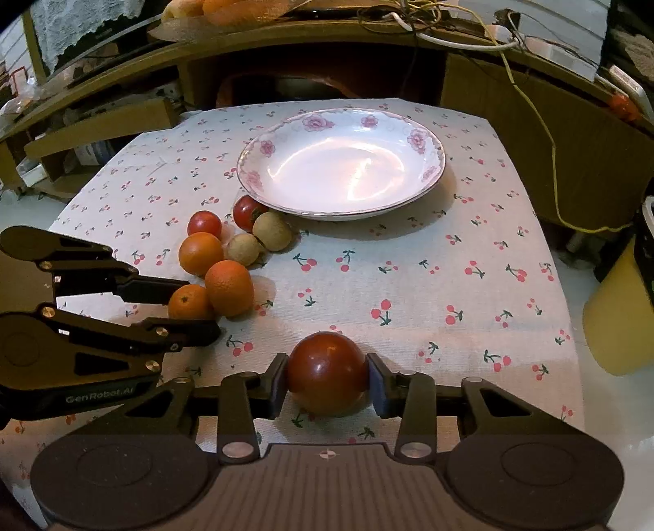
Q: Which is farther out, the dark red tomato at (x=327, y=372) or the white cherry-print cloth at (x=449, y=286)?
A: The white cherry-print cloth
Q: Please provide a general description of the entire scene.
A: A black gripper holds a dark red tomato above a table covered with a white cherry-print cloth. An empty white plate with a floral rim rests on the table, beside a group of small oranges, tomatoes and brownish round items. Wooden furniture with cables stands behind the table, and a yellow bin is visible at the right.
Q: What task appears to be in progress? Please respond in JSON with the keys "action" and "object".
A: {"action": "grasping", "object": "dark red tomato"}
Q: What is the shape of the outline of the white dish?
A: Round
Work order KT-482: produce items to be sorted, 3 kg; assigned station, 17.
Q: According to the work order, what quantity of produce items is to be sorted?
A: 3 kg
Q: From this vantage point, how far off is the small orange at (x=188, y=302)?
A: 17.6 centimeters
